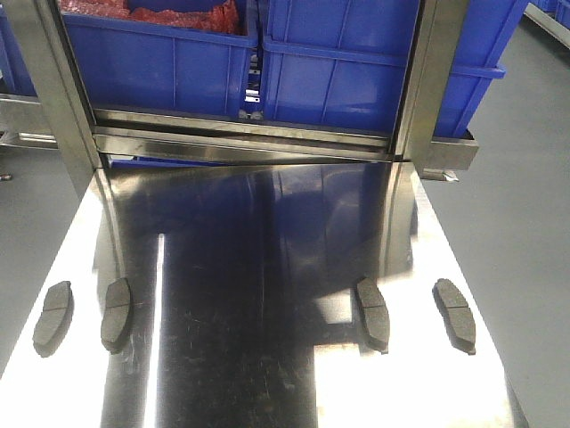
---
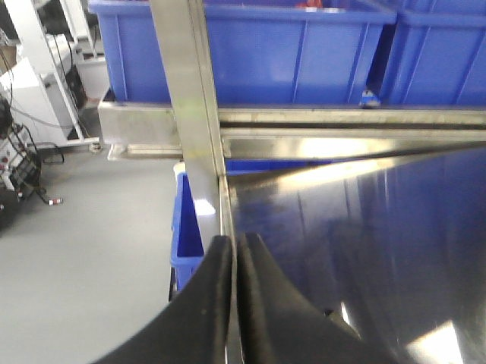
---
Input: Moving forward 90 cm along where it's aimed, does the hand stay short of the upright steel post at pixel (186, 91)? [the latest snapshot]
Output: no
